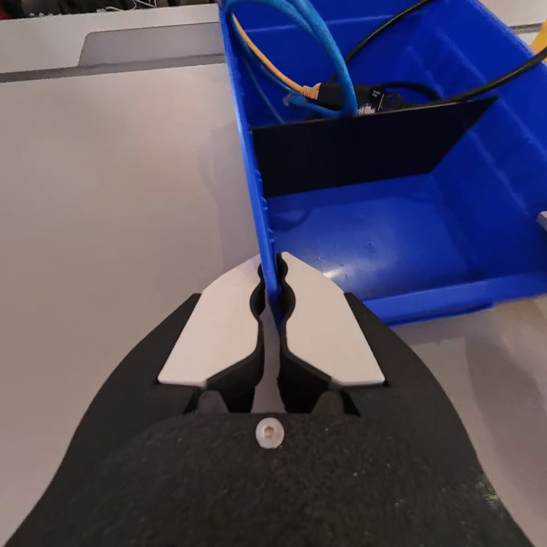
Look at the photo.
sensor-to-black divider near (355,148) distance: 19.6cm
sensor-to-pale grey table near (118,207) distance: 24.0cm
sensor-to-blue bin near (399,260) distance: 21.1cm
sensor-to-point at (315,285) distance: 10.0cm
sensor-to-point at (143,173) distance: 25.7cm
sensor-to-point at (43,428) distance: 16.6cm
